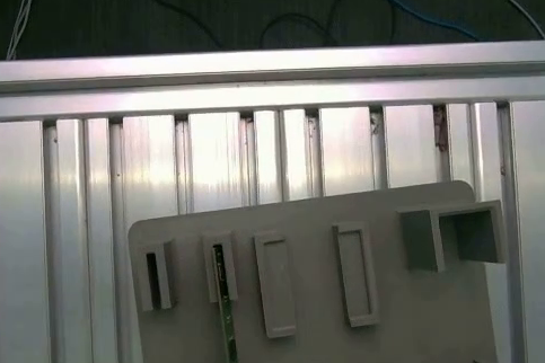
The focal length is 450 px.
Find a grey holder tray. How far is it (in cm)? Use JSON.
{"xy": [359, 286], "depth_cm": 25.3}
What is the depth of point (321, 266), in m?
0.260
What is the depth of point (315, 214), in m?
0.262
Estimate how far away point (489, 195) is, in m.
0.272
